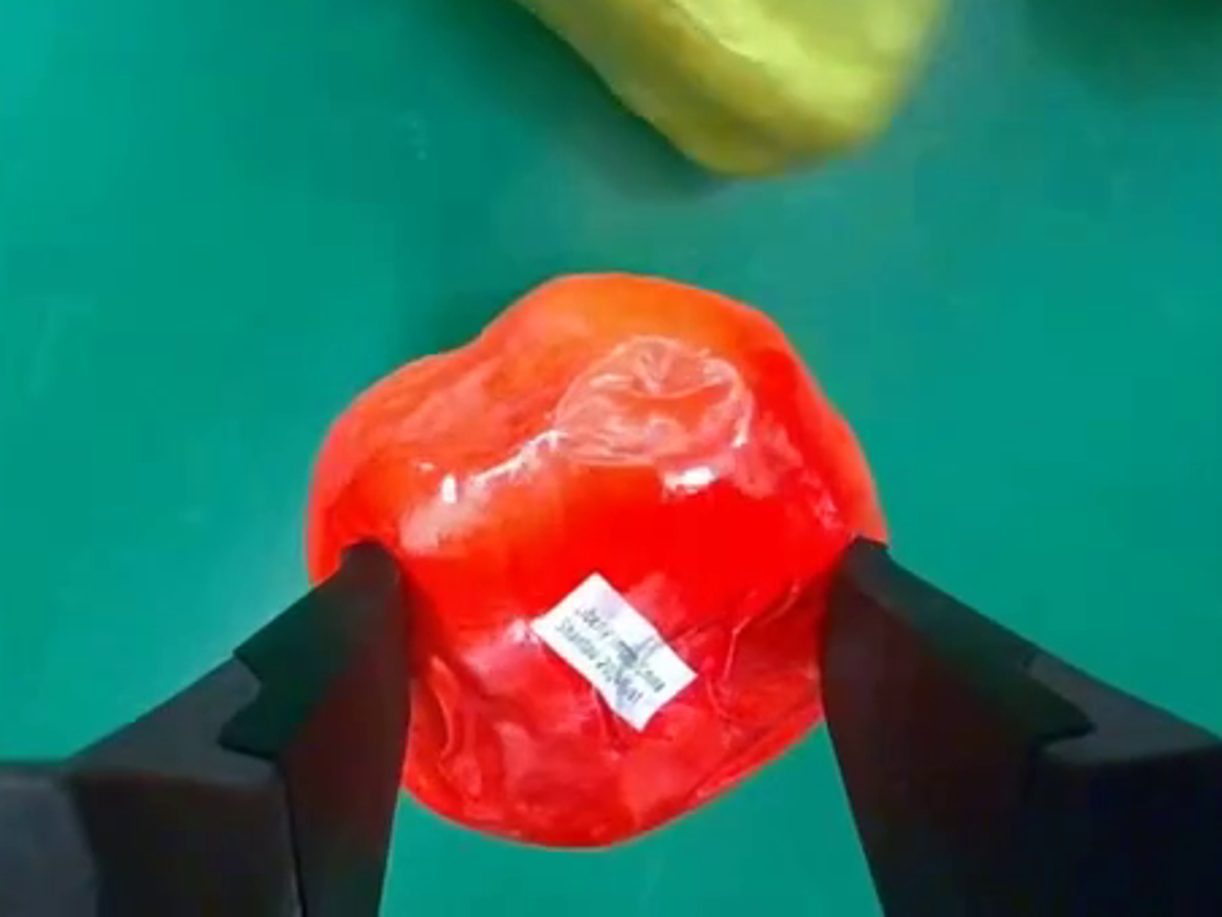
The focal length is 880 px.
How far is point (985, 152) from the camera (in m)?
0.168
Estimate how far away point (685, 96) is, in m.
0.129
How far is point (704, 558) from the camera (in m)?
0.095
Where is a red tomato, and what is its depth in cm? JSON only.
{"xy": [617, 444], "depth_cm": 9.5}
